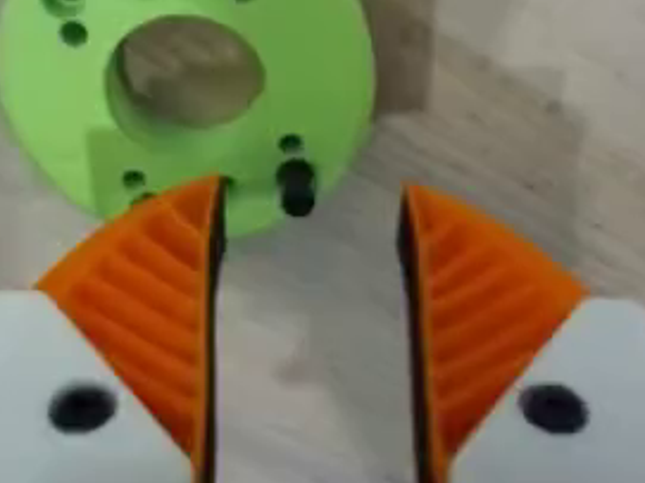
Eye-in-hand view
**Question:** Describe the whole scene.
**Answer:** Two orange, ribbed gripper fingers with white mounts reach in from the bottom of the view, held apart. Beyond them, a bright green round part with a large central hole and several smaller holes lies on a pale, wood-like surface. A small black peg-like piece is at the near edge of the green part.

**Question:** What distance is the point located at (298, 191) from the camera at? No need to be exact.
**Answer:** 211 mm

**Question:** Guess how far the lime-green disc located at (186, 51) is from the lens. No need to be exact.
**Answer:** 213 mm

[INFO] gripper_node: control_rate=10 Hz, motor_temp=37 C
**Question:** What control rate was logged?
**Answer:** 10 Hz

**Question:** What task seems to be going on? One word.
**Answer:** Assembly

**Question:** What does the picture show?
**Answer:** An open gripper with orange fingers is near a green disc with holes and a small black peg-like piece on a pale surface.

